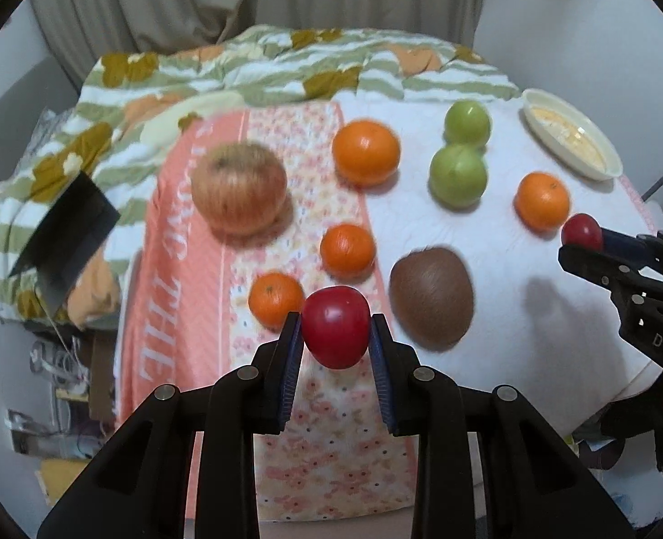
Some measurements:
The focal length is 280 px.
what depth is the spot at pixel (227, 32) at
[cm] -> 84.4 cm.
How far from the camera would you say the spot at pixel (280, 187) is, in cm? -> 18.1 cm.
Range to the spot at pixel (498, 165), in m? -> 0.248 m.
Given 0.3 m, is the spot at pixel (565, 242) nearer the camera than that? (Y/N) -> Y.
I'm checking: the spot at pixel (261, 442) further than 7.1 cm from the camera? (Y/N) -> Y.
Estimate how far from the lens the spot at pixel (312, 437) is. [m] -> 0.148 m.
